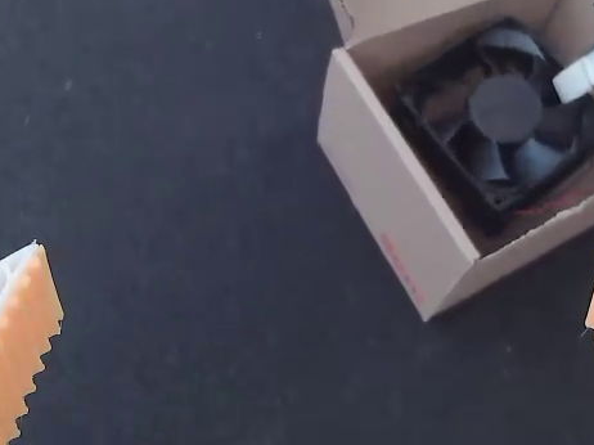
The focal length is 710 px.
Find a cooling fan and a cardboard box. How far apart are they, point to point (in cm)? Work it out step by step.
Cooling fan: pixel (504, 107), depth ≈ 36.8 cm
Cardboard box: pixel (382, 167), depth ≈ 35.1 cm
Difference across the image ≈ 7.4 cm
Depth difference = 36.8 − 35.1 = 1.7 cm
Straight-line distance = √(difference across the image² + depth difference²) = √(7.4² + 1.7²) = 7.6 cm
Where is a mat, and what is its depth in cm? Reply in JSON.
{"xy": [118, 85], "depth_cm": 42.7}
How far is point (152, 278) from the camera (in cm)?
36.9
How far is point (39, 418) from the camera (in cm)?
31.9
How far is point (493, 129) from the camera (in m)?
0.364
